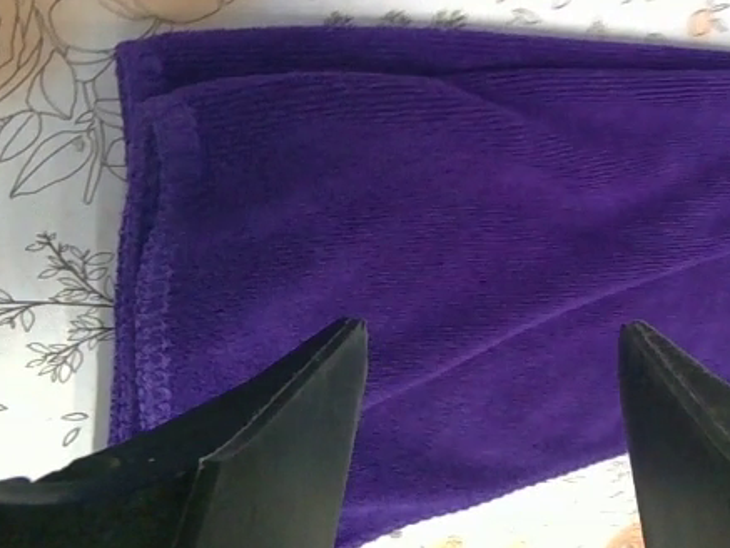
Operator: So how far away from us is the point at (x=54, y=25) in this picture in meters? Number only.
Robot: 0.138
Operator: Given 0.1 meters, is the point at (x=433, y=264) nearer the camera than that? (Y/N)
Robot: N.
Operator: depth from camera for the point at (x=44, y=149)
In meters, please. Number only.
Robot: 0.147
Operator: Give the depth of the point at (x=637, y=224) relative to the camera. In meters, please. Number only.
Robot: 0.220
Operator: What's the camera's distance to the point at (x=677, y=468) in meters? Number only.
Robot: 0.094
Operator: what is distance of the point at (x=697, y=45) to the camera
In meters, please. Number only.
Robot: 0.203
